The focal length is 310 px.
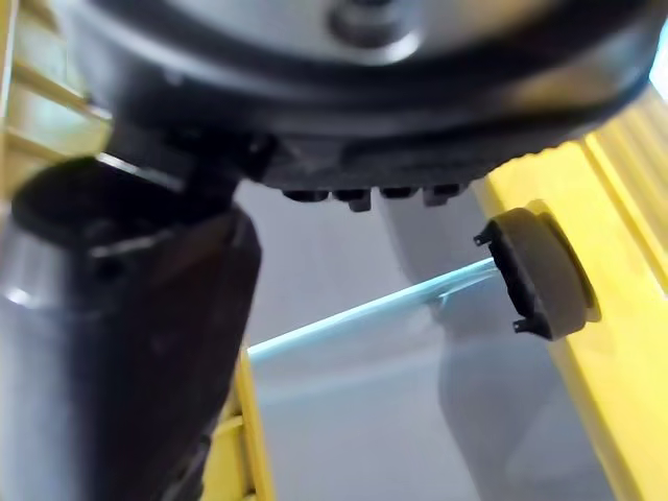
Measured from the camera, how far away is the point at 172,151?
53 millimetres

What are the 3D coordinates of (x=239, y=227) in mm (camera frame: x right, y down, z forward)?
(-20, -6, 61)

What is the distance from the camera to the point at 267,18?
4.3 centimetres

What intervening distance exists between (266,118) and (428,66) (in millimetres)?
26

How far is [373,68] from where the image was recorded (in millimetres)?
46

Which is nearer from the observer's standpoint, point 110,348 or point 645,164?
point 110,348

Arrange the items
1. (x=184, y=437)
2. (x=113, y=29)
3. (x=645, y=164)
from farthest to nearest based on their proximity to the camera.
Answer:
(x=645, y=164) → (x=184, y=437) → (x=113, y=29)

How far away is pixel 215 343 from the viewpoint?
63 millimetres

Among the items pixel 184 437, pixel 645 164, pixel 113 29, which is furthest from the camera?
pixel 645 164

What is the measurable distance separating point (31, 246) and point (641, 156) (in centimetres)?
22.5

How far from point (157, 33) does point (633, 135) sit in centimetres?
20.7

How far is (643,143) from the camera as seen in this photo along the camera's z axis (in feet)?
0.501

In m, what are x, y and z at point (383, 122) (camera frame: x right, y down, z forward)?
(0.007, -0.022, 0.052)

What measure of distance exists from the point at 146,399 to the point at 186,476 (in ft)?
0.096

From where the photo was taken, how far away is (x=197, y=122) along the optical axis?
0.168 ft

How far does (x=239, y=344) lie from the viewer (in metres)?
0.071

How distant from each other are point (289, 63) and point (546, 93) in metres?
0.039

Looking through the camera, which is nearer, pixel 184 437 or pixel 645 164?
pixel 184 437

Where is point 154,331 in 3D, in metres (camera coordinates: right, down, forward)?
(-0.029, 0.012, 0.050)

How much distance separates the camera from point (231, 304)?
0.211 ft

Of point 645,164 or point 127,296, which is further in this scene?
point 645,164

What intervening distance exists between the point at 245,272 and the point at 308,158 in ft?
0.087

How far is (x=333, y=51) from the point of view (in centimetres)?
4.5
